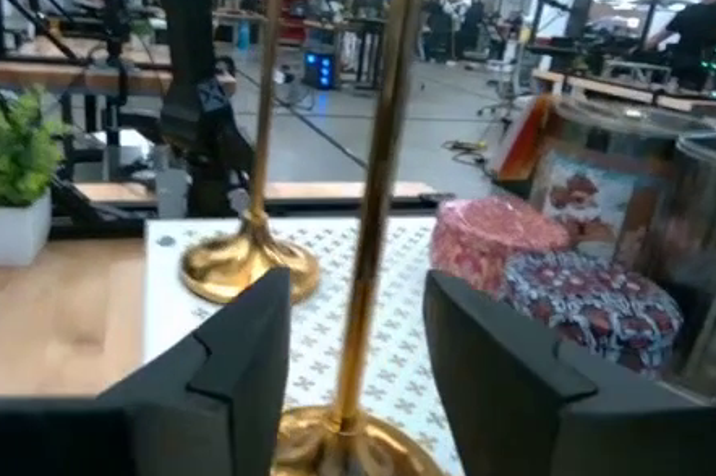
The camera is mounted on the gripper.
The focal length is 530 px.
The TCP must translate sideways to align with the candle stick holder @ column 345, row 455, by 0.1 inches left.
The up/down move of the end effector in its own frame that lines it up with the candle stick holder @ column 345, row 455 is 2.0 inches down.
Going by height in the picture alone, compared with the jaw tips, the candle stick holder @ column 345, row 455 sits lower.
